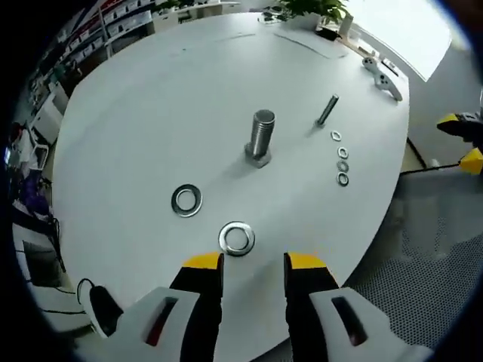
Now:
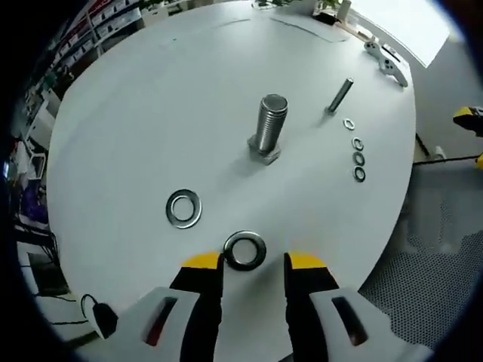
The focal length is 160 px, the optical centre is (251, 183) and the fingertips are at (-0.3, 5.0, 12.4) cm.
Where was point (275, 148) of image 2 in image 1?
[267, 154]
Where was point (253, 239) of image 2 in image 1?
[244, 229]
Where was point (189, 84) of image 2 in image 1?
[195, 93]
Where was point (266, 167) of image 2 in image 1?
[258, 170]
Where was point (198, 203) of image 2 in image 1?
[200, 196]
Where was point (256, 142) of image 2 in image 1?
[251, 148]
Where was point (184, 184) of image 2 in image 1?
[187, 180]
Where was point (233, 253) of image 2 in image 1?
[226, 241]
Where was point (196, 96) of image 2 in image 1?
[201, 105]
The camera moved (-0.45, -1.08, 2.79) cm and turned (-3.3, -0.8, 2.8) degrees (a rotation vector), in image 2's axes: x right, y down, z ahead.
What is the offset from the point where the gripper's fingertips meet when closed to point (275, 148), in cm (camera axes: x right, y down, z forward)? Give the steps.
Same point in image 1: (267, 154)
Lens distortion: small
Corrected for the turn = (267, 154) rotated by (3.3, 0.8, -2.8) degrees = (268, 144)
Parallax in x = 268 - 275 = -7 px, too small to triangulate
Depth by eye: about 14.9 cm
Right of the camera = (x - centre x) * depth / focal length = (275 - 251) * 14.9 / 160 = 2.2 cm
Down from the camera = (y - centre y) * depth / focal length = (148 - 183) * 14.9 / 160 = -3.3 cm
Offset = (right, down, depth) - fingertips = (2.2, -3.3, 14.9) - (-0.3, 5.0, 12.4) = (2.5, -8.3, 2.5) cm
Between the fingers? no
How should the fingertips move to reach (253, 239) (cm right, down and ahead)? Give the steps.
Same point in image 1: (244, 229)
Lens distortion: small
Corrected for the turn = (244, 229) rotated by (3.3, 0.8, -2.8) degrees = (248, 219)
Parallax in y = 219 - 239 = -20 px
Pixels from centre = 219 - 183 = 36 px
Depth = (focal length * move down - pixels from centre * move ahead) / parallax = (160 * (-1.08) - 36 * 2.79) / (-20) = (-172.8 - 100.44) / (-20) = -273.24 / (-20) = 13.7 cm
Right of the camera: about 0.2 cm
Down from the camera: about 5.0 cm
Offset = (right, down, depth) - fingertips = (0.2, 5.0, 13.7) - (-0.3, 5.0, 12.4) = (0.5, 0.0, 1.3) cm
Between the fingers? maybe
